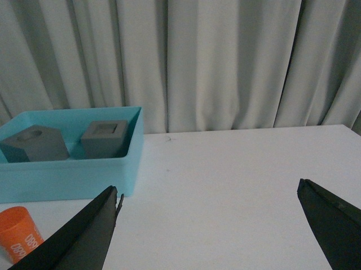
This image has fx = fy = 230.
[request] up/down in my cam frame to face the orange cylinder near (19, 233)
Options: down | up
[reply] down
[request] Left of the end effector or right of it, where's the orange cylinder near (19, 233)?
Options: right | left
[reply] left
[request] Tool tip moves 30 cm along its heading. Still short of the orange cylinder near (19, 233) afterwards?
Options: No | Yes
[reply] No
